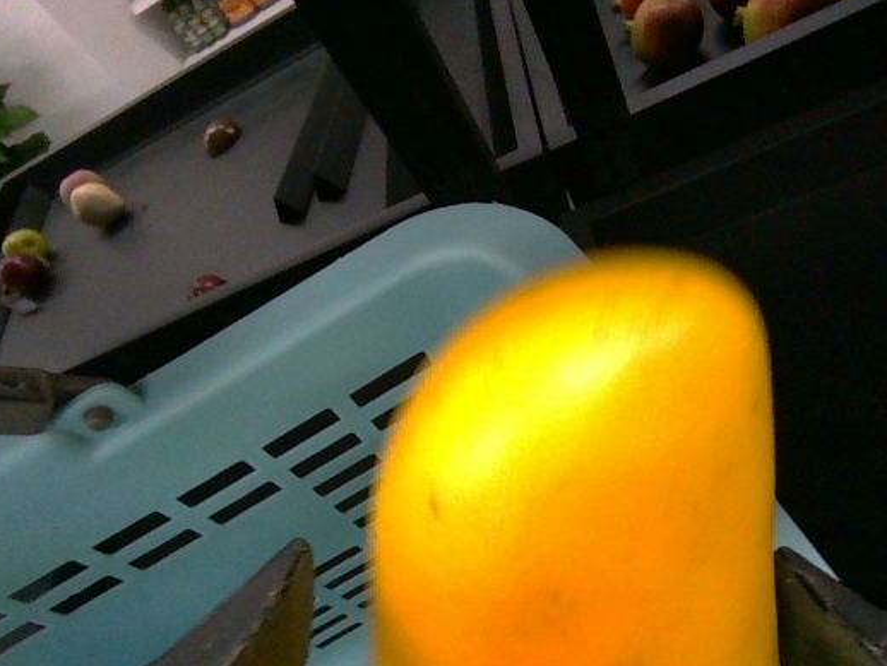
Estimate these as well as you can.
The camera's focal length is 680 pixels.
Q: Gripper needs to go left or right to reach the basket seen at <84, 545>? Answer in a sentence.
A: For alignment with the basket seen at <84, 545>, the direction of travel is left.
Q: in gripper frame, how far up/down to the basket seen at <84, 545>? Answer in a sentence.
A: The TCP, moving up or down in the end effector's frame to center on the basket seen at <84, 545>, needs to go 2.4 in down.
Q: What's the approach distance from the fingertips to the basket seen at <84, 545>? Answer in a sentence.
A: The basket seen at <84, 545> lies ahead of the gripper tips, along the gripper axis, by 2.9 in.
